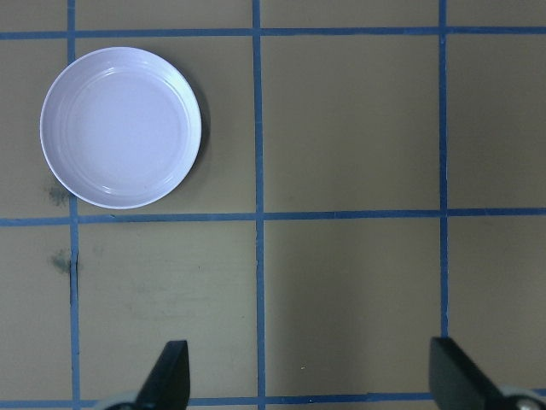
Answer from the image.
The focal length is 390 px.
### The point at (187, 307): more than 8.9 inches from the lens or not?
yes

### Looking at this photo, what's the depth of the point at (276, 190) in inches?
20.1 inches

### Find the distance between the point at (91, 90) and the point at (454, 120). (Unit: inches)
18.5 inches

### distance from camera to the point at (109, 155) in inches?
19.9 inches

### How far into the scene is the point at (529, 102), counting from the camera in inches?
20.3 inches

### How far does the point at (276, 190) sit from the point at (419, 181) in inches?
7.3 inches

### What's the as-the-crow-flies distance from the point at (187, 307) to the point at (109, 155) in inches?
8.6 inches

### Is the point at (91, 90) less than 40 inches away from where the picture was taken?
yes

